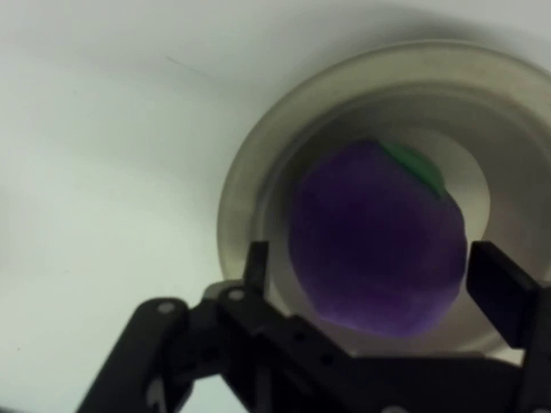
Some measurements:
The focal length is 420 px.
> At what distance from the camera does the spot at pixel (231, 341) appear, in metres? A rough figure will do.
0.12
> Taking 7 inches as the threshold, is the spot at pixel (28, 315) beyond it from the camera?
Yes.
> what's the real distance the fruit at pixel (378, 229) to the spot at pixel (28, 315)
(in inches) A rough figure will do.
8
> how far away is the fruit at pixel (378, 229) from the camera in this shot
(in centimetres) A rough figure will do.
15
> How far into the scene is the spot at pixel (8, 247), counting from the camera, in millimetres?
230
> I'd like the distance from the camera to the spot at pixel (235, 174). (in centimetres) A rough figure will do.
17
